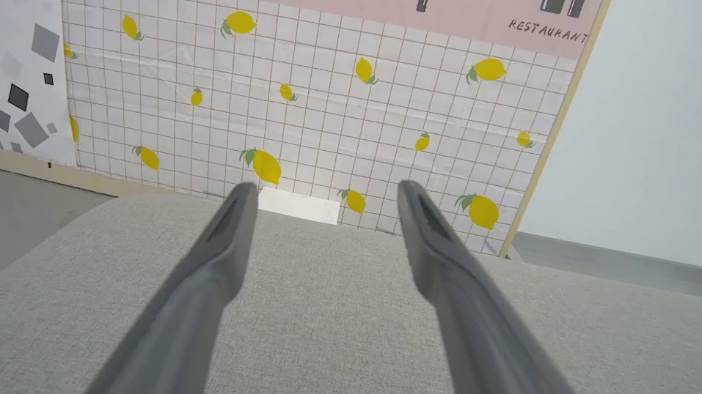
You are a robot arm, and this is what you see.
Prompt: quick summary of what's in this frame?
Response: Two dark gripper fingers reach over a bare grey textured surface, with a lemon-print grid backdrop behind it and a pink strip along the top reading RESTAURANT.

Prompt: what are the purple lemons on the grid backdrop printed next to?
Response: The lemons are yellow, not purple, and they're printed over a grid of thin lines.

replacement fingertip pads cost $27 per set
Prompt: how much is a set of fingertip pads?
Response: A set costs $27.

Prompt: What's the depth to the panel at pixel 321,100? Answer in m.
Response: It's 0.871 m away.

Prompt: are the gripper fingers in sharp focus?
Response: No, the gripper fingers are blurry while the backdrop behind them is sharper.

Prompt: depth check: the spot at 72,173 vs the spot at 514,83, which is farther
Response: The spot at 72,173.

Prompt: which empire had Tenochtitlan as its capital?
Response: The Aztec Empire

